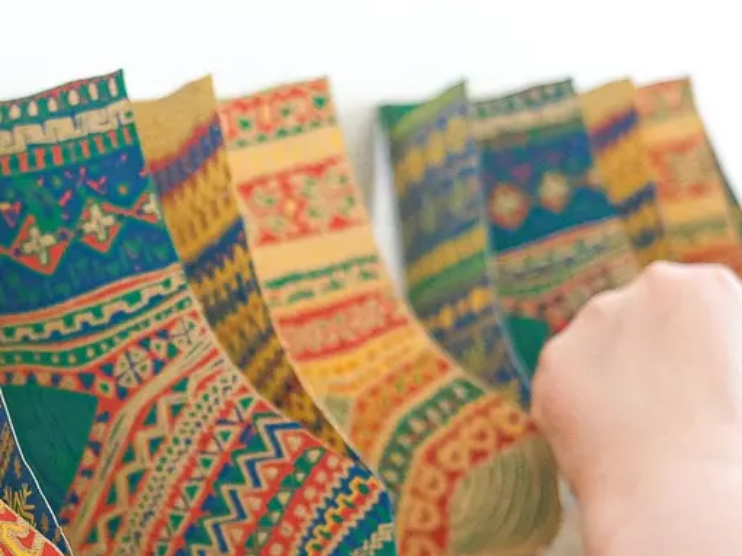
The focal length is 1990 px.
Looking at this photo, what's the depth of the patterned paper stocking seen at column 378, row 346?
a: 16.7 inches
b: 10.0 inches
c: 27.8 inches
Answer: c
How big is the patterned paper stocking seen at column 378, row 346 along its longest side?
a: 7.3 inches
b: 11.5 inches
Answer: a
